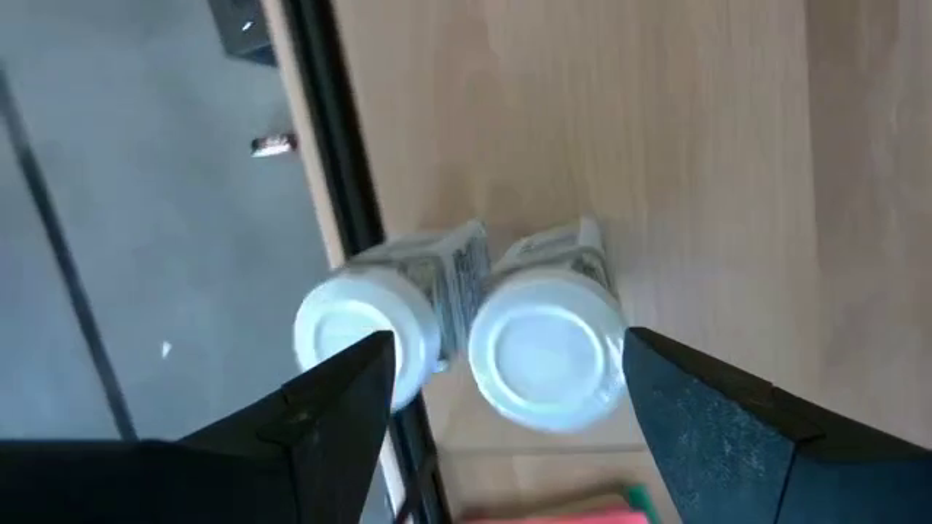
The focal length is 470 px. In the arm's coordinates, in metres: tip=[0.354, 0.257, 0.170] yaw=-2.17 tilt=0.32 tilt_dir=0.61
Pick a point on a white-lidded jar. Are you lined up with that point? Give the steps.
White-lidded jar: pixel (548, 326)
Where the gripper would land: (527, 321)
Error right in the image ≈ 0.006 m
Error up in the image ≈ -0.001 m
Image right, in the arm's axes = (cos(yaw), sin(yaw)) = (cos(-2.17), sin(-2.17)) = (-0.564, -0.826)
Image up, in the arm's axes = (-sin(yaw), cos(yaw)) = (0.826, -0.564)
Move = error right × image right + error up × image up = 0.006 × (-0.564, -0.826) + (-0.001) × (0.826, -0.564) = (-0.004, -0.004) m
Goal = tip + move = (0.354, 0.257) + (-0.004, -0.004) = (0.350, 0.253) m
Length of the move = √((-0.004)² + (-0.004)²) = 0.006 m
Lined up (within 0.02 m)? 0.006 < 0.02, so yes
